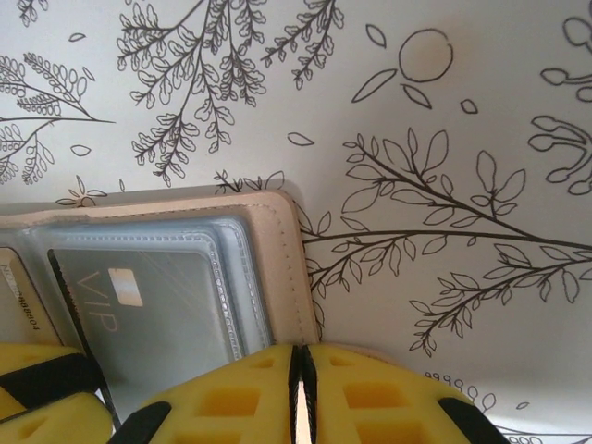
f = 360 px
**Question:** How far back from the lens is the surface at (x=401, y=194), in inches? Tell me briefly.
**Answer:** Seen from the camera, the surface at (x=401, y=194) lies at a depth of 2.9 in.

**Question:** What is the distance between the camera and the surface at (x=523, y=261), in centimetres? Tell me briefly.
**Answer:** In this image, the depth of the surface at (x=523, y=261) is roughly 7.0 cm.

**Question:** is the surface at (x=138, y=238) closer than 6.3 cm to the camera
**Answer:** No.

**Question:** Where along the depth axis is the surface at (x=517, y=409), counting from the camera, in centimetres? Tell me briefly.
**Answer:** In camera coordinates, the surface at (x=517, y=409) has a depth of 8.2 cm.

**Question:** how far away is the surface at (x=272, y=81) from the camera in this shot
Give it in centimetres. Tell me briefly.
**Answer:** The distance from the camera to the surface at (x=272, y=81) is 7.3 cm.

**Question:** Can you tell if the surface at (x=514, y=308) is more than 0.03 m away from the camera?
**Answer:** Yes.

